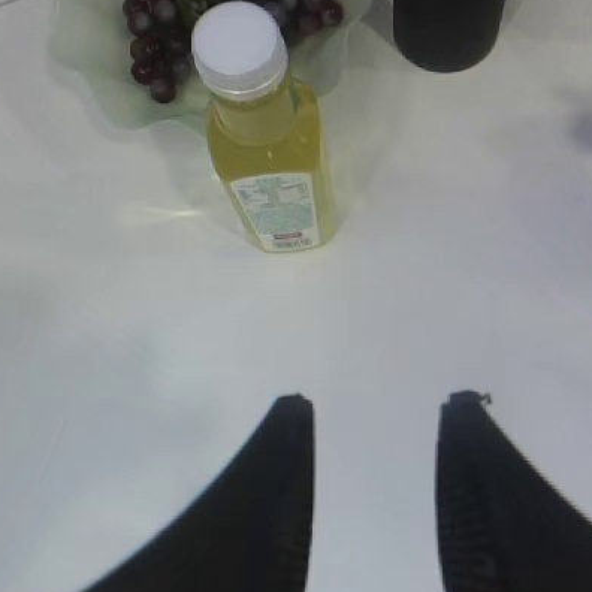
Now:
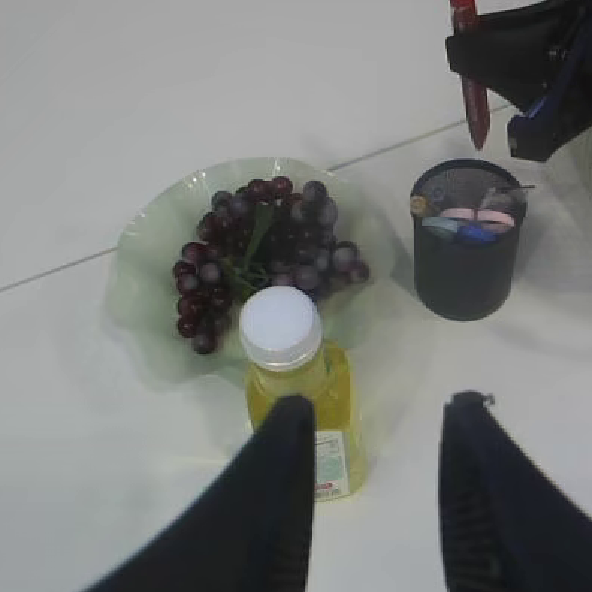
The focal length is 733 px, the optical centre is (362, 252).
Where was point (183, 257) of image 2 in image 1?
out of view
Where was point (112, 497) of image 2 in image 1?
[76, 245]
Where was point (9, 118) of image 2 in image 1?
out of view
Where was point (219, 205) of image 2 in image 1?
out of view
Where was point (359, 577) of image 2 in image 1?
[329, 321]
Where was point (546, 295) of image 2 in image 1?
[535, 44]
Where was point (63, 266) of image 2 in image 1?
[0, 3]
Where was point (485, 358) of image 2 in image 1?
[465, 111]
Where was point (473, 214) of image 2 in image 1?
out of view
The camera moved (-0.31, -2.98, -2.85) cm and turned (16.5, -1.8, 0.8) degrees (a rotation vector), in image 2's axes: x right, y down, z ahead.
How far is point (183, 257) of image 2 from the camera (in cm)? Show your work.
Same point in image 1: out of view, so can't triangulate
Depth ≈ 61.1 cm
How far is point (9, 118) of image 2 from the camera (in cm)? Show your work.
Same point in image 1: out of view, so can't triangulate
Depth ≈ 75.5 cm
